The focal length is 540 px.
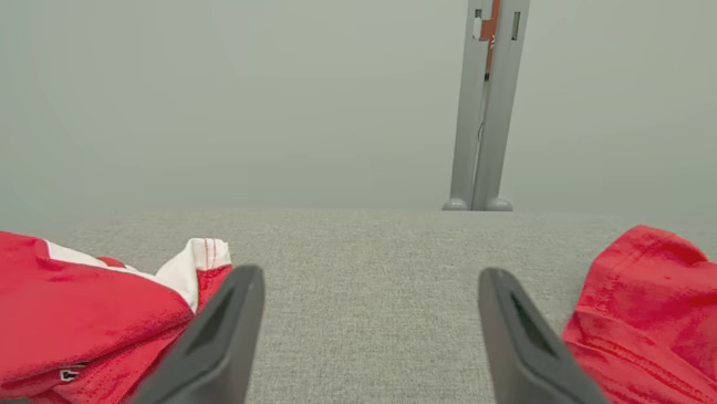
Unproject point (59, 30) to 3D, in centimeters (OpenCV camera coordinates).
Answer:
(-38.1, -21.8, 70.0)

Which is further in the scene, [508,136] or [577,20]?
[508,136]

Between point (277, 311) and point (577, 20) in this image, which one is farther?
point (577, 20)

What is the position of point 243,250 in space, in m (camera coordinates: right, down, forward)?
(-0.085, 0.036, 0.399)

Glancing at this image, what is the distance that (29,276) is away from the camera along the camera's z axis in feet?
1.007

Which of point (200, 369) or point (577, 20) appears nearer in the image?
point (200, 369)

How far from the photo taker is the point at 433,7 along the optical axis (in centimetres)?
71.0

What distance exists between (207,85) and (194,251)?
0.447m

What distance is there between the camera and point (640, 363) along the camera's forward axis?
0.250 m

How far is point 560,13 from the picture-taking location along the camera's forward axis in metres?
0.717

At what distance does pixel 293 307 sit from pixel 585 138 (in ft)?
1.980

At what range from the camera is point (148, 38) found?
2.327ft

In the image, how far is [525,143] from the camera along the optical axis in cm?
78.7

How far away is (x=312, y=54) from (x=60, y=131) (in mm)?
366

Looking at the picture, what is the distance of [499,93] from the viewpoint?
2.486ft

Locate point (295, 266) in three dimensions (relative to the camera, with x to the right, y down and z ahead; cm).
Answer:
(-4.4, 4.5, 37.6)

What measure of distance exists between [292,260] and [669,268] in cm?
24.2

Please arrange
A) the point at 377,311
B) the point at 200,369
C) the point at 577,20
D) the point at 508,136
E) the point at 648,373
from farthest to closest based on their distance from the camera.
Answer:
the point at 508,136
the point at 577,20
the point at 377,311
the point at 648,373
the point at 200,369

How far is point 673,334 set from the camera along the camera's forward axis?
29.4 centimetres

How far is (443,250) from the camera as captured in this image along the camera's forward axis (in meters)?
0.400

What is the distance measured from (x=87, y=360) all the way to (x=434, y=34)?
1.971 ft

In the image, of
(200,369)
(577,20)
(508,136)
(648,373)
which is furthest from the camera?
(508,136)

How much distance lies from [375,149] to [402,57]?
130mm
